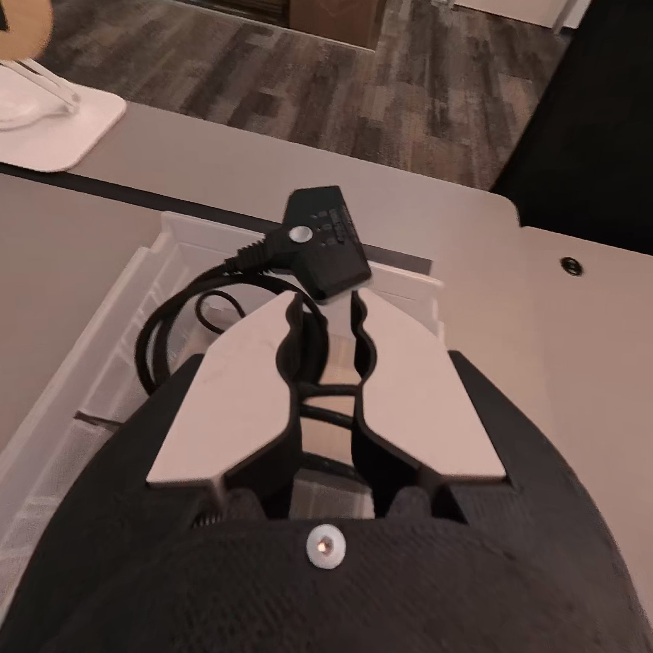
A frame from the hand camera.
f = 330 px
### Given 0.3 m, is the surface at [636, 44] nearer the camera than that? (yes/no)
No

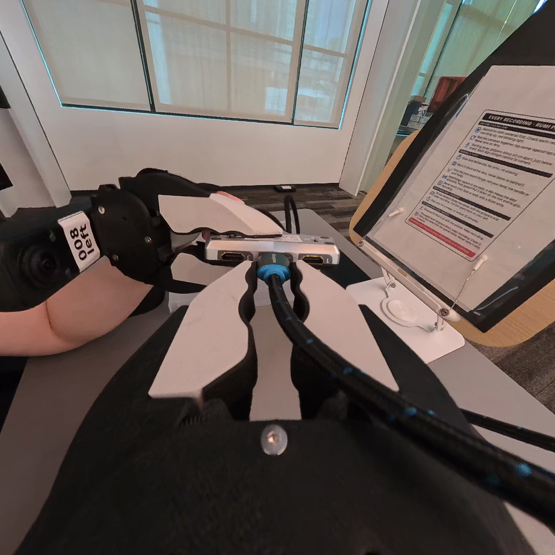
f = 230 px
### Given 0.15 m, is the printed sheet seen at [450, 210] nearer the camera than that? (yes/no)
No

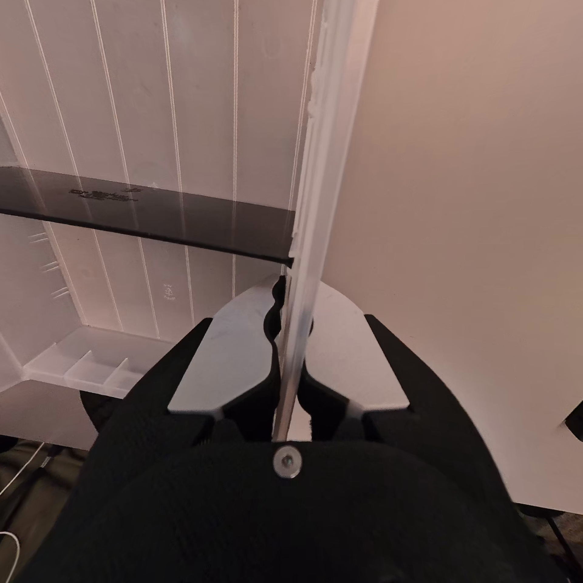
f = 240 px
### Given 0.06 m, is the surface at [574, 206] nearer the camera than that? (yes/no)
No

